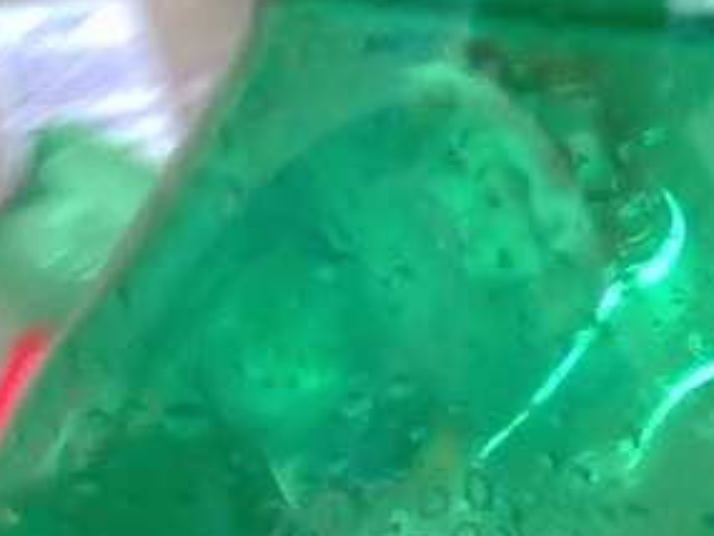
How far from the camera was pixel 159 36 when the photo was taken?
0.403 m

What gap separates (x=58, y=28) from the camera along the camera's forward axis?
0.344m

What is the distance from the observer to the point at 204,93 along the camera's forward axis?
1.317 feet

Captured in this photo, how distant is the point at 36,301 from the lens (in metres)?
0.268

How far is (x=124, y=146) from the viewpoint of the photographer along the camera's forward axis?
0.278 m

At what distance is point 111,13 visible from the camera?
0.353m

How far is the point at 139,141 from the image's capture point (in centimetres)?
34.0

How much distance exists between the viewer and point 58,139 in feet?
0.886

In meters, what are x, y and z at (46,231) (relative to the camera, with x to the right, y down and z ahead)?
(-0.080, -0.009, 0.262)

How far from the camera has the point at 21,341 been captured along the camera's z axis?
11.75 inches
